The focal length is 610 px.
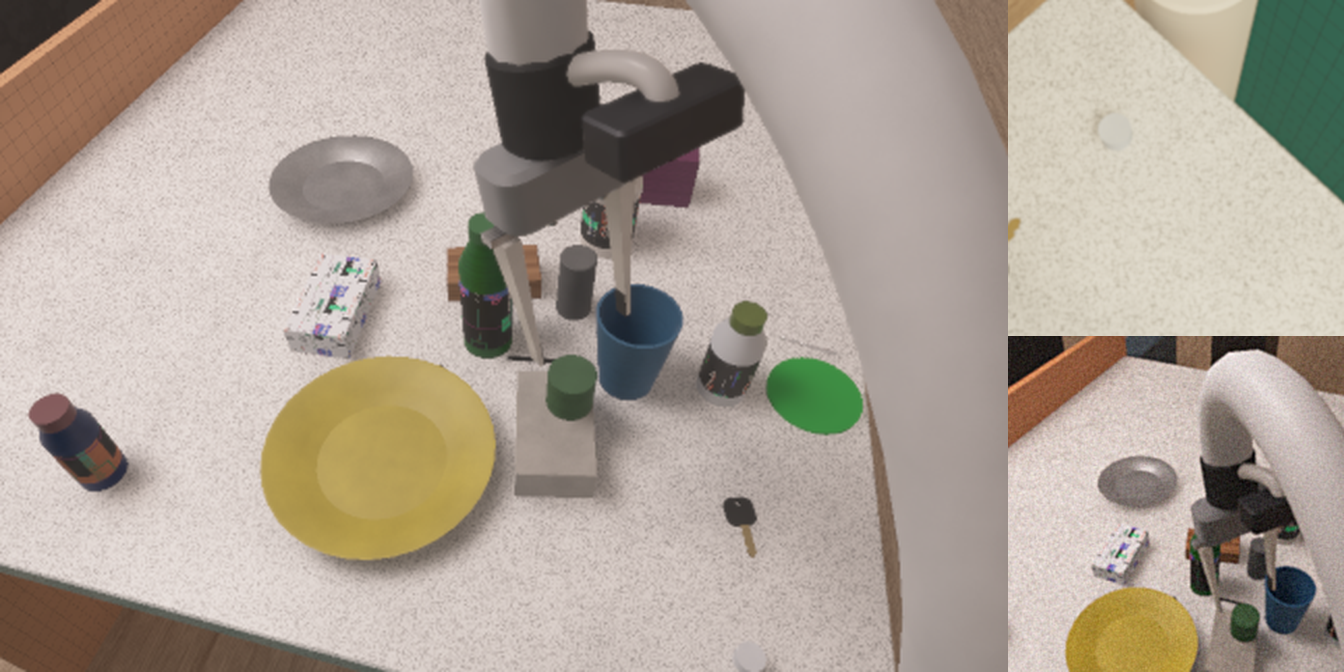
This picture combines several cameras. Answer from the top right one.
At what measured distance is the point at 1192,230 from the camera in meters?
0.385

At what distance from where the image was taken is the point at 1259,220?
387 millimetres

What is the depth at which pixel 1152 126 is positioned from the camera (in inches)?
16.04

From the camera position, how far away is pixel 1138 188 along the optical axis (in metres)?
0.393

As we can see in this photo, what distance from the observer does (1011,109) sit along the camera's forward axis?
1.348ft
